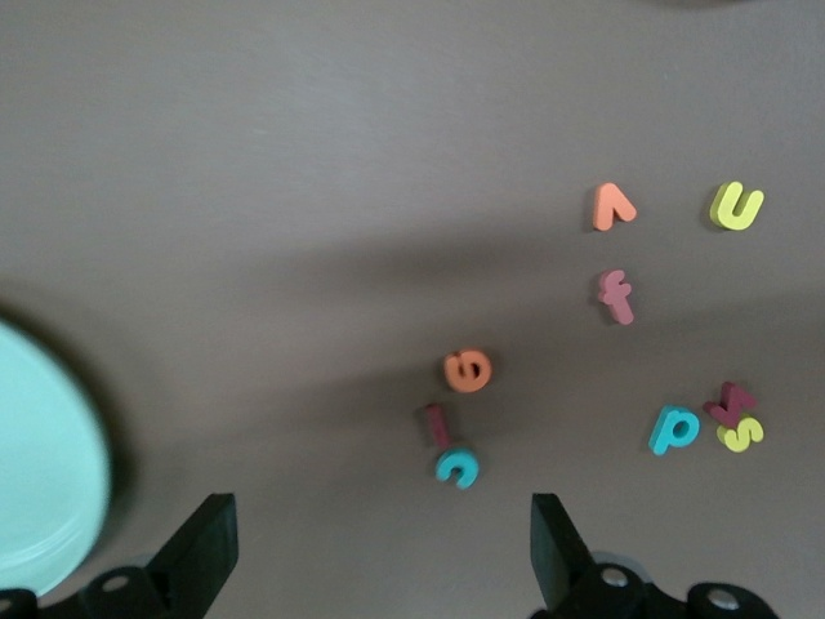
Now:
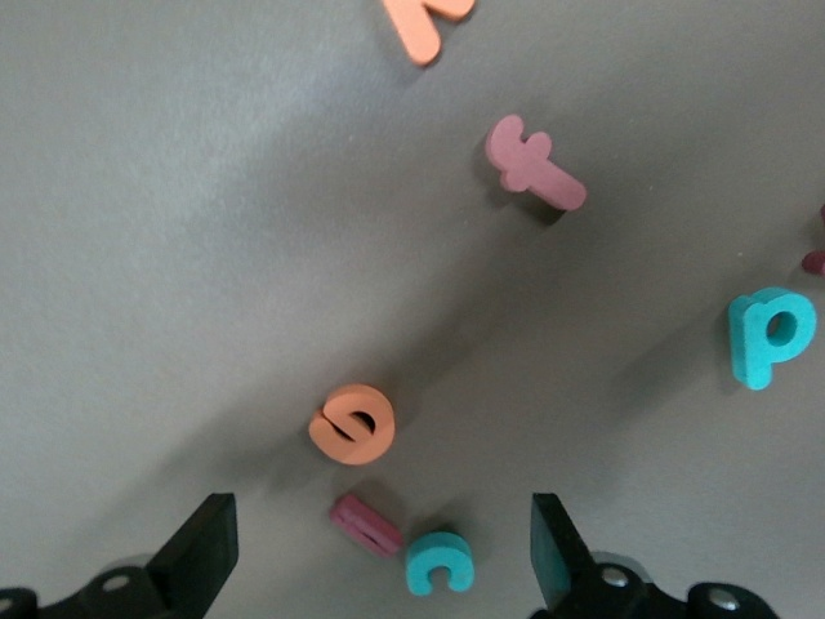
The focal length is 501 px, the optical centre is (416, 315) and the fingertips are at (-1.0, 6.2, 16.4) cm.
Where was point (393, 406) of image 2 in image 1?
[491, 371]
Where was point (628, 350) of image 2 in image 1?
[609, 404]
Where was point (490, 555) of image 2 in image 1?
[487, 472]
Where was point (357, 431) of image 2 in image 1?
[468, 373]
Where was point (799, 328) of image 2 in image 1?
[689, 433]
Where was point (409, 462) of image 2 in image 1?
[477, 403]
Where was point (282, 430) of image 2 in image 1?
[427, 358]
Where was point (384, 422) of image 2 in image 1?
[483, 376]
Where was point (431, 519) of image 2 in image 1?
[467, 440]
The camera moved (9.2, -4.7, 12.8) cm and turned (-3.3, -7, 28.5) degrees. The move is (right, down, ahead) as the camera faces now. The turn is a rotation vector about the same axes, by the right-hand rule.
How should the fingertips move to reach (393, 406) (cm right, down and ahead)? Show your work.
Same point in image 1: (491, 371)
Lens distortion: small
Corrected for the turn = (491, 371) rotated by (3.3, 7, -28.5) degrees = (564, 285)
Disparity in x = 564 - 393 = 171 px
Pixels from centre = 564 - 416 = 148 px
Depth = (focal length * move right - pixels from centre * move ahead) / disparity = (501 * 9.2 - 148 * 12.8) / 171 = (4609.2 - 1894.4) / 171 = 2714.8 / 171 = 15.9 cm
Right of the camera = (x - centre x) * depth / focal length = (393 - 416) * 15.9 / 501 = -0.7 cm
Down from the camera = (y - centre y) * depth / focal length = (406 - 315) * 15.9 / 501 = 2.9 cm
From the fingertips = (right, down, depth) - fingertips = (-0.7, 2.9, 15.9) - (-1.0, 6.2, 16.4) = (0.3, -3.3, -0.5) cm
Between the fingers? no
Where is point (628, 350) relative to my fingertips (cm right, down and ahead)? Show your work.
Same point in image 1: (609, 404)
Lens distortion: small
Corrected for the turn = (609, 404) rotated by (3.3, 7, -28.5) degrees = (694, 256)
Disparity in y = 256 - 350 = -94 px
Pixels from centre = 256 - 315 = -59 px
Depth = (focal length * move down - pixels from centre * move ahead) / disparity = (501 * (-4.7) - (-59) * 12.8) / (-94) = (-2354.7 - (-755.2)) / (-94) = -1599.5 / (-94) = 17.0 cm
Right of the camera = (x - centre x) * depth / focal length = (628 - 416) * 17.0 / 501 = 7.2 cm
Down from the camera = (y - centre y) * depth / focal length = (350 - 315) * 17.0 / 501 = 1.2 cm
From the fingertips = (right, down, depth) - fingertips = (7.2, 1.2, 17.0) - (-1.0, 6.2, 16.4) = (8.2, -5.0, 0.6) cm
Between the fingers? no
